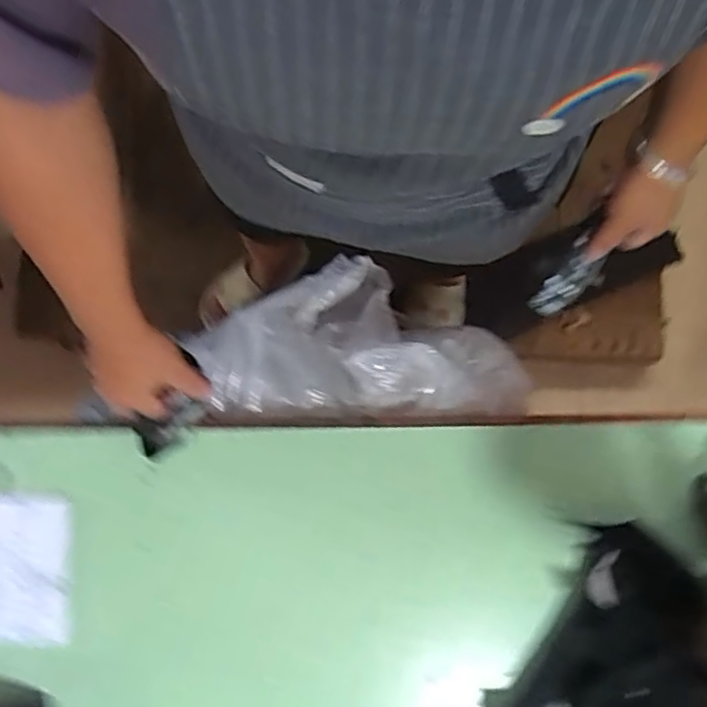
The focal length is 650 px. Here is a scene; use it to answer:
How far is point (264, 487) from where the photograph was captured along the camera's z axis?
72.1cm

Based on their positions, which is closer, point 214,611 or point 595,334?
point 214,611

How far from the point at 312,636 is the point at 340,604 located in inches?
1.82

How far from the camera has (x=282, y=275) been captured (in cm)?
129.4

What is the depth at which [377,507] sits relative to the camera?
71.5 centimetres

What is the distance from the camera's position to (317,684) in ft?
2.264

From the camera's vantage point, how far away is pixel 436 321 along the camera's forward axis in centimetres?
124.0

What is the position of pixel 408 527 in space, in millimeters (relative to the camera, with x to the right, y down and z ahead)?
(60, 191, 708)

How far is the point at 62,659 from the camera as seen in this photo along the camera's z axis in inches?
27.04

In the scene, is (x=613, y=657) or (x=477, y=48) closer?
(x=477, y=48)

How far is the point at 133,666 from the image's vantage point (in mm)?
684

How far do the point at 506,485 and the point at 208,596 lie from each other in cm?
34.6

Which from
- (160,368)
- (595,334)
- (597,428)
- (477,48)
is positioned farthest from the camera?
(595,334)

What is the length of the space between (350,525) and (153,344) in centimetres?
30.1

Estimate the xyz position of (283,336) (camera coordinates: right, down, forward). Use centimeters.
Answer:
(-8.5, -2.1, 78.7)

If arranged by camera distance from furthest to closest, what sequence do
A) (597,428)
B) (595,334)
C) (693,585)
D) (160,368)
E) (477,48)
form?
(595,334)
(597,428)
(693,585)
(160,368)
(477,48)

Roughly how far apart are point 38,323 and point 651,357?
130.2 centimetres

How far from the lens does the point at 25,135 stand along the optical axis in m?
0.398

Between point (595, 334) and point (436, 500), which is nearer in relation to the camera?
point (436, 500)

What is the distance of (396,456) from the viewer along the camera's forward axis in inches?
28.64

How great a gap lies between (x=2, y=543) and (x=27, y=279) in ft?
2.800

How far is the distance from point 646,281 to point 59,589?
3.856 ft

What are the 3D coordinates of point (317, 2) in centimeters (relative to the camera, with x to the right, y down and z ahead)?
(-1.3, -12.8, 23.6)
